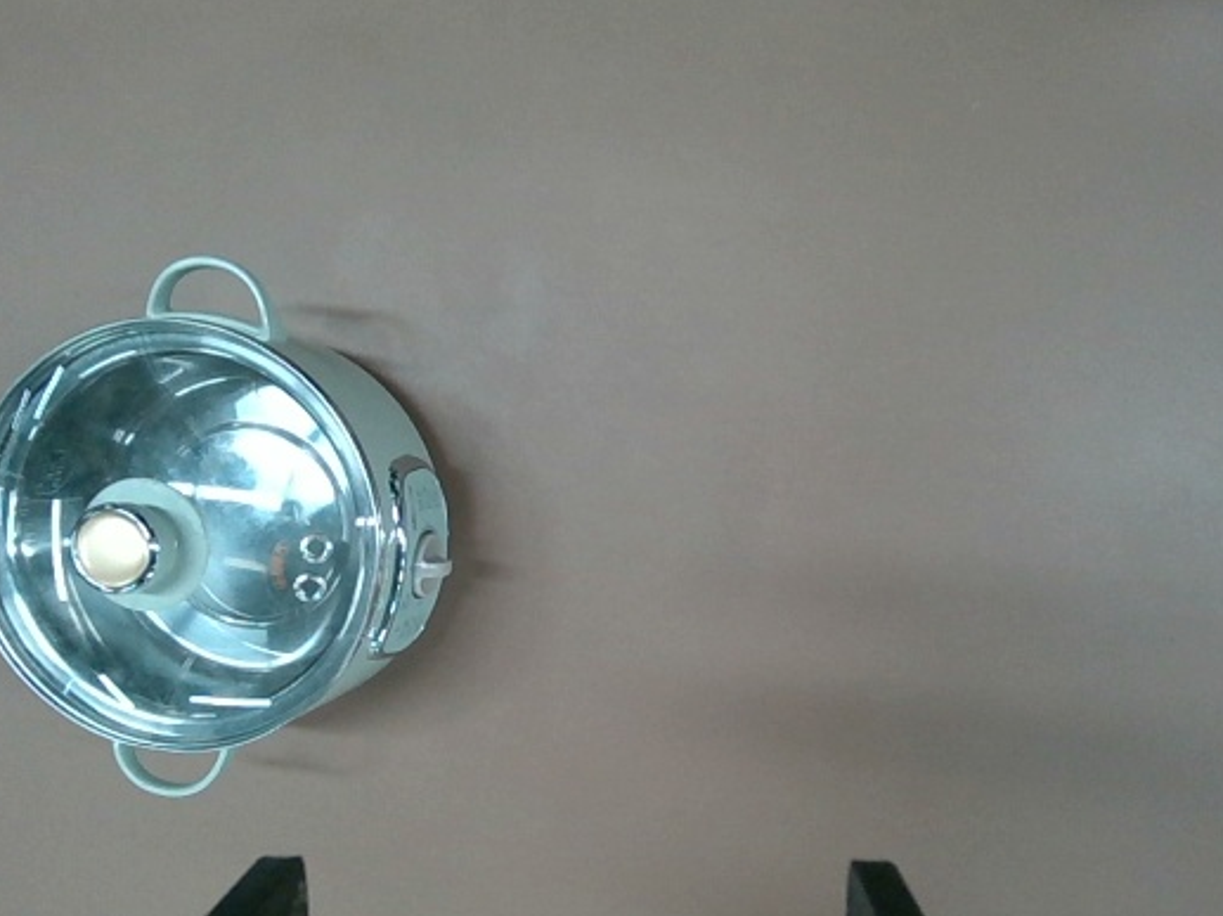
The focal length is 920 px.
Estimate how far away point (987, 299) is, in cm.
59.5
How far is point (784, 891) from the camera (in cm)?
64.7
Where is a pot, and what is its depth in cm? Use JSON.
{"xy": [240, 590], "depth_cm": 54.4}
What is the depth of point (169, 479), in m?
0.567
